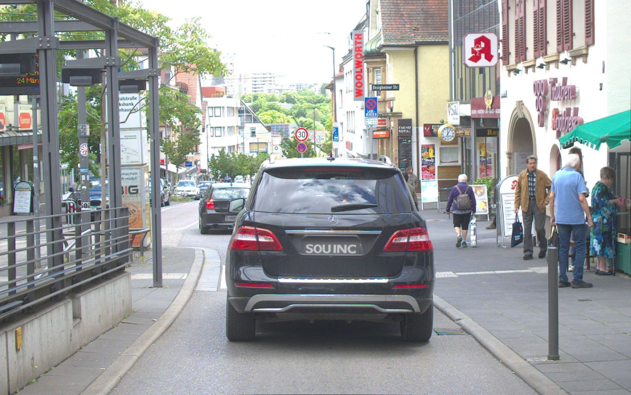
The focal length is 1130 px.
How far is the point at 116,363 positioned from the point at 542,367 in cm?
346

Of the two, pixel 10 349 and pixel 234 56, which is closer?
pixel 10 349

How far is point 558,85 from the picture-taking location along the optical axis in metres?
21.2

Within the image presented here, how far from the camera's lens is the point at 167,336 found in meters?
11.0

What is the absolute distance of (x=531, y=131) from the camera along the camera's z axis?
25187 mm

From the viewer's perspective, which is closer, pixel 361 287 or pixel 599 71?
pixel 361 287

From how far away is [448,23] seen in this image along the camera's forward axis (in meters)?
53.5

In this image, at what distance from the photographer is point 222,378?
28.2 feet

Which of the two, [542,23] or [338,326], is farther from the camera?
[542,23]

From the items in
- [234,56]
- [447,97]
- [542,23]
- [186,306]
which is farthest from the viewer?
[447,97]

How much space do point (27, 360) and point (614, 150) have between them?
1177 centimetres

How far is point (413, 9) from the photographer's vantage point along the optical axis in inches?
2117

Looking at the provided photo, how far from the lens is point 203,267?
19398 mm

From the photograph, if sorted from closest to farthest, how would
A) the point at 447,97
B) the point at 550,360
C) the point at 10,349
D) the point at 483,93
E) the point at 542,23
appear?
the point at 10,349 → the point at 550,360 → the point at 542,23 → the point at 483,93 → the point at 447,97

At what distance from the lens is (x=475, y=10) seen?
4691cm

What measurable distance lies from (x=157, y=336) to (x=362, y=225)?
2.49 meters

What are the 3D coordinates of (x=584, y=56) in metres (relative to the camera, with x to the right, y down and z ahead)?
(4.57, -2.29, 19.01)

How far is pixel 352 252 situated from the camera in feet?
31.6

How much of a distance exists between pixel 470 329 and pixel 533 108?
42.0 ft

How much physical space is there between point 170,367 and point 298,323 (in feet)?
4.11

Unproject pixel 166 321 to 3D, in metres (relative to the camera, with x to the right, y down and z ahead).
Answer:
(-1.59, 1.37, 12.16)

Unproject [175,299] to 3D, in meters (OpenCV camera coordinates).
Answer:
(-1.74, 1.32, 14.15)

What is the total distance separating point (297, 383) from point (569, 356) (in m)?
2.39
